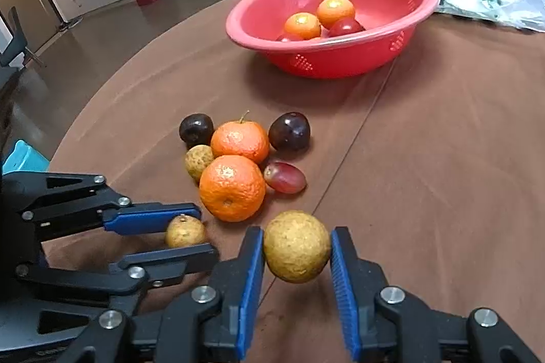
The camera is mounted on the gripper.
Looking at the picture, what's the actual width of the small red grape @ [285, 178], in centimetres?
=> Measured across, the small red grape @ [285, 178] comes to 2.7 centimetres.
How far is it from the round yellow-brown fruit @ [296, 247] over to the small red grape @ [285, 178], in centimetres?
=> The straight-line distance between the round yellow-brown fruit @ [296, 247] and the small red grape @ [285, 178] is 7.8 centimetres.
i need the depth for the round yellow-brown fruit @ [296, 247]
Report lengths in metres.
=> Measured from the camera, the round yellow-brown fruit @ [296, 247] is 0.108 metres away.
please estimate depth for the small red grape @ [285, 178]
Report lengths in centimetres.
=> The z-distance from the camera to the small red grape @ [285, 178] is 18.3 centimetres.
